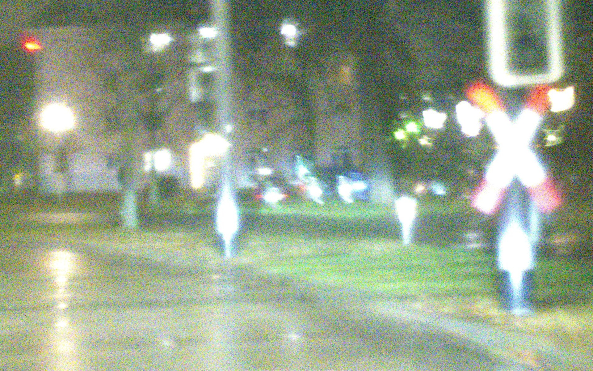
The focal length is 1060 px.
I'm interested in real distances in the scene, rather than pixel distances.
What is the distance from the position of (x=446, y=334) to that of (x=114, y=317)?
139 inches

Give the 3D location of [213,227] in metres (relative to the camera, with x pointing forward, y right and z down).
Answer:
(26.11, -2.00, 1.11)

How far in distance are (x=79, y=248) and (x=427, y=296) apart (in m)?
11.2

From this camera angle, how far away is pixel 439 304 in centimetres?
1074

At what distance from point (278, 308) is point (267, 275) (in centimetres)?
351

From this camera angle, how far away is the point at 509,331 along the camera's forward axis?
9.39 meters

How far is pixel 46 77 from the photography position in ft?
242

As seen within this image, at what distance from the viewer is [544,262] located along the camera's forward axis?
1629 centimetres

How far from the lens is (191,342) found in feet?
31.4

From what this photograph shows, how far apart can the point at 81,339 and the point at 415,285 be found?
16.0 feet

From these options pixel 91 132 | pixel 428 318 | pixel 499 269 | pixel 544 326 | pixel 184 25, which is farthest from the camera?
pixel 91 132

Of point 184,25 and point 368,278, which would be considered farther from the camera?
point 184,25

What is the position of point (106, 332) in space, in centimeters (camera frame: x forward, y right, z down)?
(1006, -178, 143)

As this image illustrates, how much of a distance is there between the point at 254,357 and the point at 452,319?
240 cm

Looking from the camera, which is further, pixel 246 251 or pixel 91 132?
pixel 91 132

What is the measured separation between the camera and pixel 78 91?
73847 mm

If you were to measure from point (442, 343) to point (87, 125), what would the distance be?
66.5m

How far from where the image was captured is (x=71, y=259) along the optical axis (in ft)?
63.2

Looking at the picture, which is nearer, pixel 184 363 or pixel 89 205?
pixel 184 363

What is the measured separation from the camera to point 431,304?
34.8 feet

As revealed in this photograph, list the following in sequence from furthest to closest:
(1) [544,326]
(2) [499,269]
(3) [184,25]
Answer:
(3) [184,25]
(2) [499,269]
(1) [544,326]

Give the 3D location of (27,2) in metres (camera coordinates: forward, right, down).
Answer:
(23.23, -5.87, -3.90)

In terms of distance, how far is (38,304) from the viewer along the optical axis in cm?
1236
